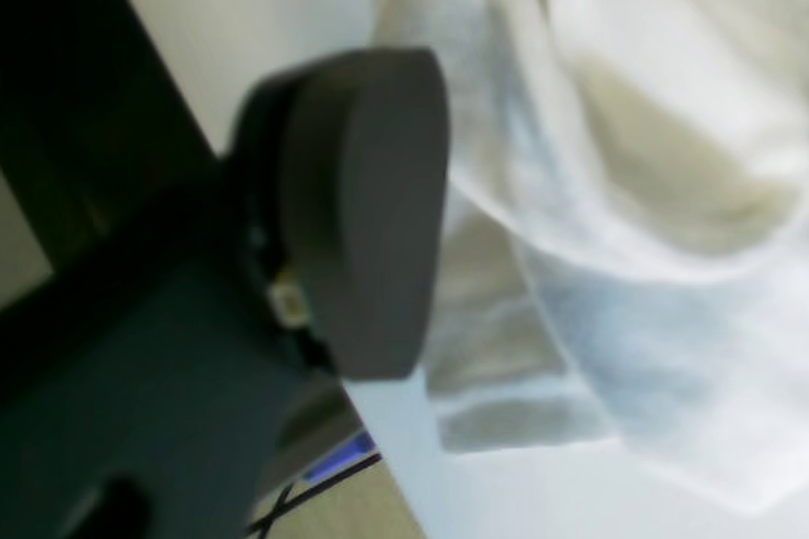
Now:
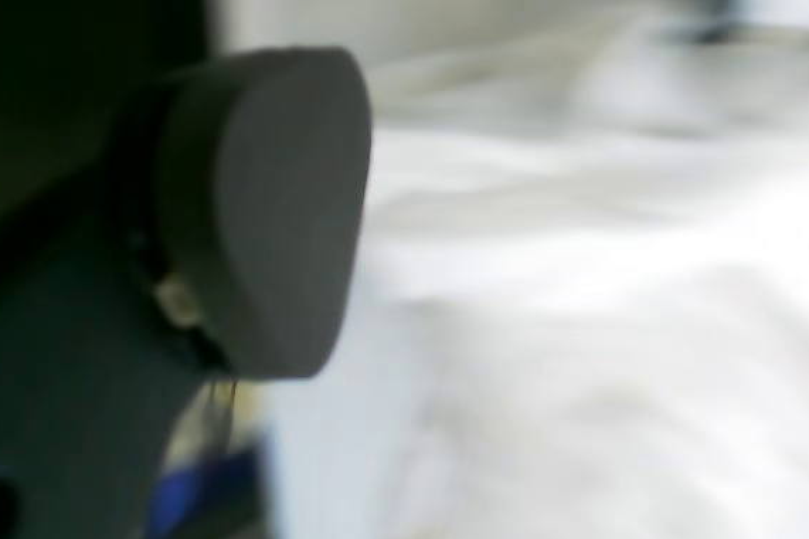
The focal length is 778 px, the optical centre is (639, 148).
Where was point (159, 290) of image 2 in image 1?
on the gripper
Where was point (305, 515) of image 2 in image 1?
hidden
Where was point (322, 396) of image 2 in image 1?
[227, 37]
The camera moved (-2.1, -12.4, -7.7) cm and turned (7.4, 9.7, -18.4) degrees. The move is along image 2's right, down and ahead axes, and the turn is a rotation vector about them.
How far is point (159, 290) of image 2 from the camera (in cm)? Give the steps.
Match in image 1: it moves with the camera, so can't triangulate
Estimated depth: about 6.8 cm
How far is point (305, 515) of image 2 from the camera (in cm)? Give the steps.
Match in image 1: hidden, so can't triangulate
Estimated depth: about 25.8 cm
